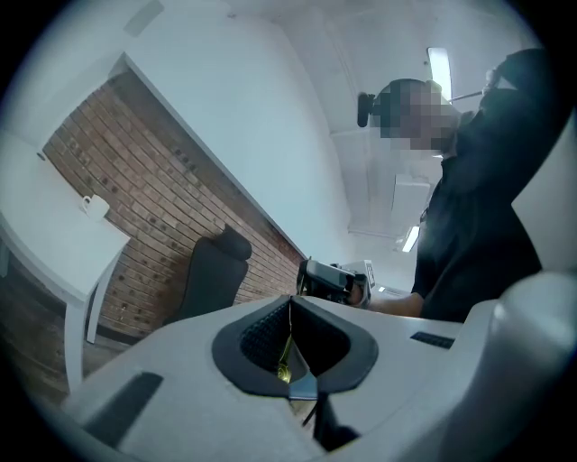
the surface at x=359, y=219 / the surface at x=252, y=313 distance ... 364cm
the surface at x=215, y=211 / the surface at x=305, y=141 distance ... 120cm
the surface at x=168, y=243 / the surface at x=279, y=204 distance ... 90cm
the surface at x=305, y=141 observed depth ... 136cm
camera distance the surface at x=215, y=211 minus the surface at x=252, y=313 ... 82cm
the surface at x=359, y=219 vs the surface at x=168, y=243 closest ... the surface at x=168, y=243
